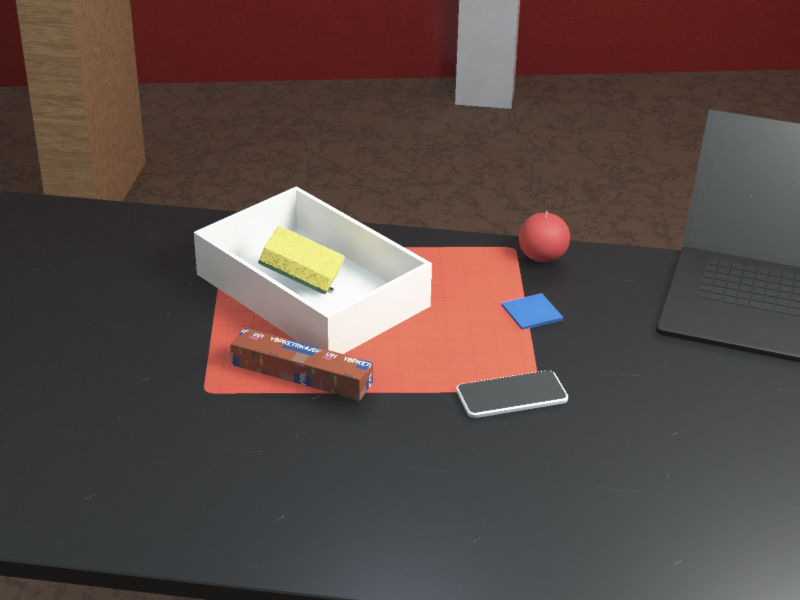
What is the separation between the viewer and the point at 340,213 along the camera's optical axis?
2.186 meters

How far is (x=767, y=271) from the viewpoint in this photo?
2.185m

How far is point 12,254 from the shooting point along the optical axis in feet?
7.278

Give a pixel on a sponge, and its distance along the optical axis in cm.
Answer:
(301,259), 211.2 cm

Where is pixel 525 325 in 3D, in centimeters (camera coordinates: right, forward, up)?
(18.1, 207.1, -3.7)

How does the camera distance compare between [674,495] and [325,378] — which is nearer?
[674,495]

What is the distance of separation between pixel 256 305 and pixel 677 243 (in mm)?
1973

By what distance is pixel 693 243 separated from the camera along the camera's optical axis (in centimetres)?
223.9

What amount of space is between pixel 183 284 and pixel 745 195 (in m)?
0.870

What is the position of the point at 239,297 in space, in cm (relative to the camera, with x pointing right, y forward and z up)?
(-23.6, 211.2, 0.4)

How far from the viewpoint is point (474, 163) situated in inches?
163.51

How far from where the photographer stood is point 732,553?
5.591ft

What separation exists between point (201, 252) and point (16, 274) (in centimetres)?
28.7

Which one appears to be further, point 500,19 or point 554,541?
point 500,19

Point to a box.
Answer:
(302, 363)

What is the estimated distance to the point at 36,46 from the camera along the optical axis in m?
3.486

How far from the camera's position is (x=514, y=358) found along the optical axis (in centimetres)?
201.4

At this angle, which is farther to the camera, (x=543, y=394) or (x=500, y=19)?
(x=500, y=19)

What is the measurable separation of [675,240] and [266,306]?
1.992 m
